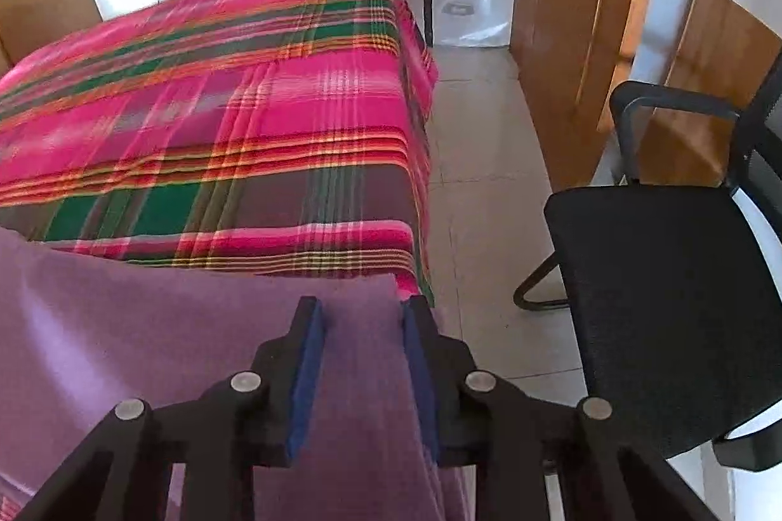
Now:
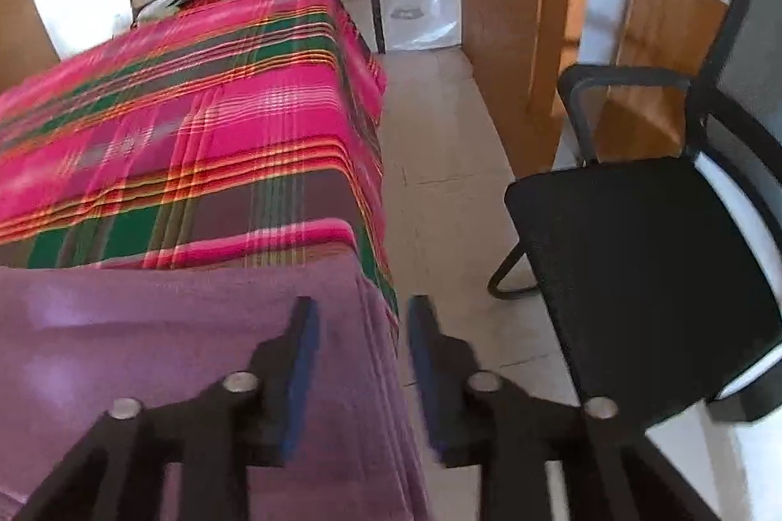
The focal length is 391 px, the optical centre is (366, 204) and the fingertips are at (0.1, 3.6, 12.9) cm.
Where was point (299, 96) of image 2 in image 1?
[361, 82]
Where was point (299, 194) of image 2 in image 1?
[358, 188]
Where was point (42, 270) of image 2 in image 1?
[60, 242]
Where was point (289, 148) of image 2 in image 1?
[349, 136]
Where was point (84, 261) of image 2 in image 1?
[112, 234]
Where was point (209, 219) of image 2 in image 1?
[256, 204]
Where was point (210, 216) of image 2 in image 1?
[257, 201]
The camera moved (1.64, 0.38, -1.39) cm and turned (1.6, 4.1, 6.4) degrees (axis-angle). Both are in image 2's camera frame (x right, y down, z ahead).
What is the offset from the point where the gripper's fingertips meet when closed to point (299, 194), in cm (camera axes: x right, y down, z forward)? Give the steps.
Match in image 1: (358, 188)
Lens distortion: small
Corrected for the turn = (358, 188) rotated by (-1.6, -4.1, -6.4) degrees = (329, 201)
Shift in x = 329 - 299 = 30 px
Pixels from centre = 329 - 366 = -37 px
Depth = (focal length * move right - pixels from centre * move ahead) / shift = (391 * 1.64 - (-37) * (-1.39)) / 30 = (641.24 - 51.43) / 30 = 589.81 / 30 = 19.7 cm
Right of the camera = (x - centre x) * depth / focal length = (299 - 366) * 19.7 / 391 = -3.4 cm
Down from the camera = (y - centre y) * depth / focal length = (194 - 204) * 19.7 / 391 = -0.5 cm
From the fingertips = (right, down, depth) - fingertips = (-3.4, -0.5, 19.7) - (0.1, 3.6, 12.9) = (-3.5, -4.1, 6.8) cm
Would closing now pinch that exact spot? no
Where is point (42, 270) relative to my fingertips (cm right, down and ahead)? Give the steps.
Match in image 1: (60, 242)
Lens distortion: too large to triangulate
Depth ~ 16.2 cm
Right of the camera ~ -18.3 cm
Down from the camera ~ 3.8 cm
From the fingertips = (right, down, depth) - fingertips = (-18.3, 3.8, 16.2) - (0.1, 3.6, 12.9) = (-18.4, 0.2, 3.3) cm
Would closing now pinch that exact spot? no
